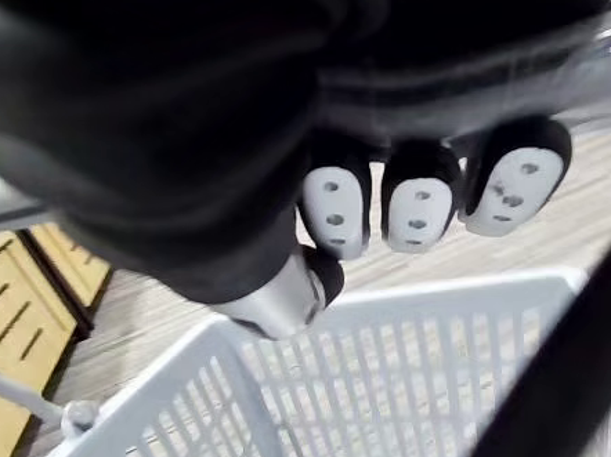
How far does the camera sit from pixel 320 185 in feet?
0.28

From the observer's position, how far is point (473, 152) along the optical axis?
0.08 metres

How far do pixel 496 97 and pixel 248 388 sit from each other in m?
0.29

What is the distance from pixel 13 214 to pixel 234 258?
0.04m

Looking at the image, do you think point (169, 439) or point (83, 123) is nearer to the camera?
point (83, 123)

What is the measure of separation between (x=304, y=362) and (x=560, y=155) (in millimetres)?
258

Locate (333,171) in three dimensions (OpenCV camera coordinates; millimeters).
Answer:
(6, -11, 82)

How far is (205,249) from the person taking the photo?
7.0 centimetres

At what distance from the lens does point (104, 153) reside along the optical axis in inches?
2.22

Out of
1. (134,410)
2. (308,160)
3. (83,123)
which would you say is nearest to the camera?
(83,123)

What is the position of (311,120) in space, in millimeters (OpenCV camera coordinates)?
(1, -18, 73)

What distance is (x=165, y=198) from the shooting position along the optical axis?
61 mm

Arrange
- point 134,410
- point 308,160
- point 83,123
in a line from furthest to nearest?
point 134,410
point 308,160
point 83,123

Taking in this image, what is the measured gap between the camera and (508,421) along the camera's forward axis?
0.147 ft

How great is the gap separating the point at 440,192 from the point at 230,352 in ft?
0.84

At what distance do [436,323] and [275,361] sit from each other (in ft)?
0.40

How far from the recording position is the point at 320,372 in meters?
0.30

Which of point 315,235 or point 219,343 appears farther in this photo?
point 219,343

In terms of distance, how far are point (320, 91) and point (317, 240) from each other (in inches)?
1.65

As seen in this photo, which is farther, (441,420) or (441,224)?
(441,420)

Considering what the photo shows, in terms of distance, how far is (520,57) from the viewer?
64mm

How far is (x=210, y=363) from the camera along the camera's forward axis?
0.29 m

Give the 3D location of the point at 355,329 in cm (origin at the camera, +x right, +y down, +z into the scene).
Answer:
(3.4, 6.9, 27.8)
